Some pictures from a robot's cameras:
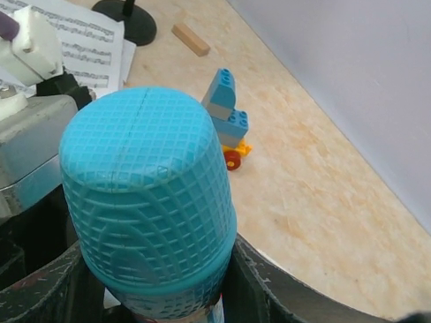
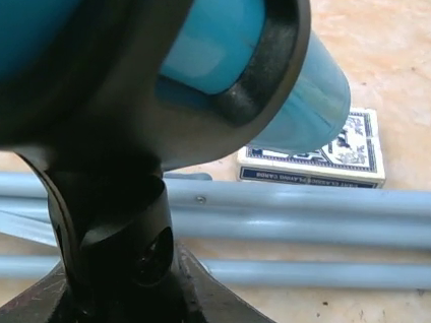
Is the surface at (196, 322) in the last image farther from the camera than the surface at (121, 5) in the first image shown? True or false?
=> false
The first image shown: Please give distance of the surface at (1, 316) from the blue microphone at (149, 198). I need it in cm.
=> 3.5
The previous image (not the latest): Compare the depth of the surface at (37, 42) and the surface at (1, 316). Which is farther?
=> surface at (37, 42)
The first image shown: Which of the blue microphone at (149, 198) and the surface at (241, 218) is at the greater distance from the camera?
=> surface at (241, 218)
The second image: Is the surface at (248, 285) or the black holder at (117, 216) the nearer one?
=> black holder at (117, 216)
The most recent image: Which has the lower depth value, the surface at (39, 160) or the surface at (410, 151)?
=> surface at (39, 160)
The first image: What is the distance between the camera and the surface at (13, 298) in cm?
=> 7.4
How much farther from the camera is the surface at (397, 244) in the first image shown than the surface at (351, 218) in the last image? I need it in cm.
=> 34.2
